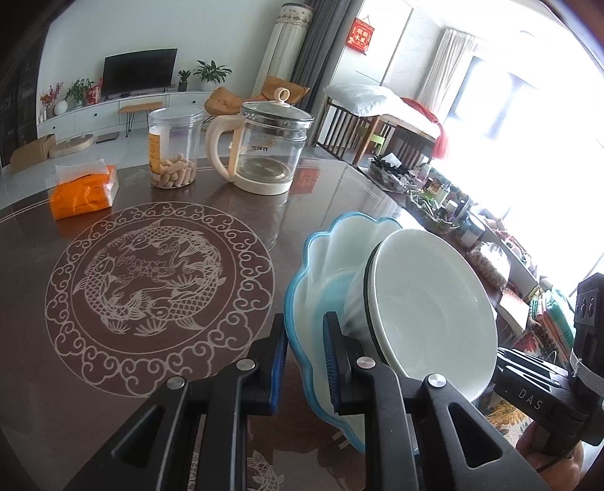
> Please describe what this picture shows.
The picture shows a black gripper near a white bowl and a blue-rimmed scalloped dish on a brown patterned table, with a glass teapot, a clear jar and an orange tissue packet farther back and a bright living room beyond.
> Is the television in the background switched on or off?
The television appears to be switched off, as its screen is dark.
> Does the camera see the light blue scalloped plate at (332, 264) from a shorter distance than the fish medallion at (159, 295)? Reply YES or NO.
YES
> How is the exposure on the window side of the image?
The window side is heavily overexposed, with bright light washing out much of the detail.
